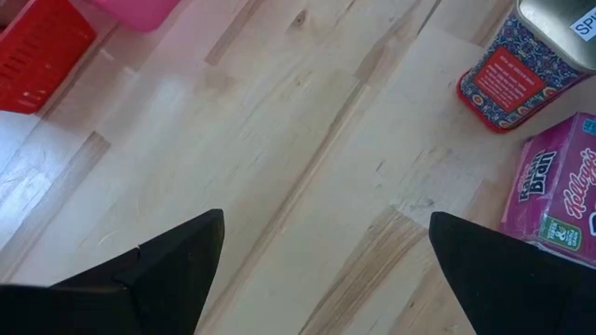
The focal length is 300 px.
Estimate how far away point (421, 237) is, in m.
0.19
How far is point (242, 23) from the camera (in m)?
0.24
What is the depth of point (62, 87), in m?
0.25
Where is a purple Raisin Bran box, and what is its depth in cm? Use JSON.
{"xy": [549, 217], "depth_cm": 14.6}
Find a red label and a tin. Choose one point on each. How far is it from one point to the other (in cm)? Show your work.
Red label: pixel (506, 79), depth ≈ 15.7 cm
Tin: pixel (536, 61), depth ≈ 13.6 cm
Gap in the image plane ≈ 0.2 cm
Depth gap = 15.7 - 13.6 = 2.1 cm
Distance = √(gap in the image plane² + depth gap²) = √(0.2² + 2.1²) = 2.1 cm
